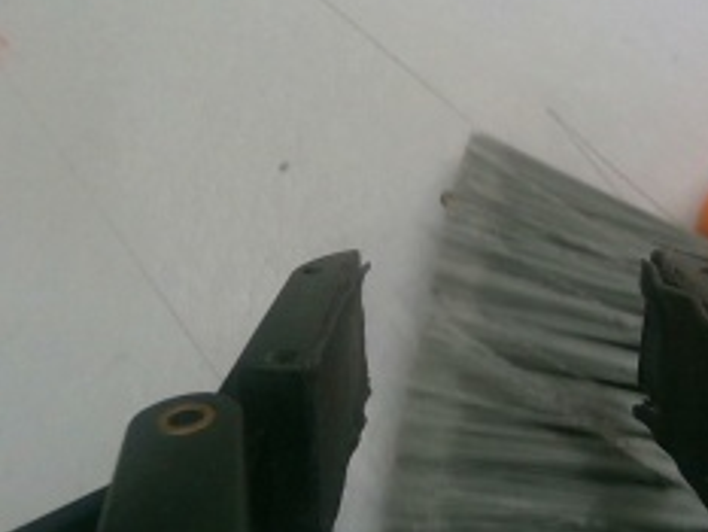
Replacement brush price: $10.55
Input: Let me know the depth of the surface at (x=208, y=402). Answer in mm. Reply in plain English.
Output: 72 mm.
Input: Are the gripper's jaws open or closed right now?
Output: The gripper's jaws are open, with a gap between them.
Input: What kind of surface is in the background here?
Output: A plain whitish surface
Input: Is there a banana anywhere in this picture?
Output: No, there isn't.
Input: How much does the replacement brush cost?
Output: The replacement brush costs $10.55.
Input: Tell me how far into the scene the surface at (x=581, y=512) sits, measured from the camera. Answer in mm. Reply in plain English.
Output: I'd say 130 mm.
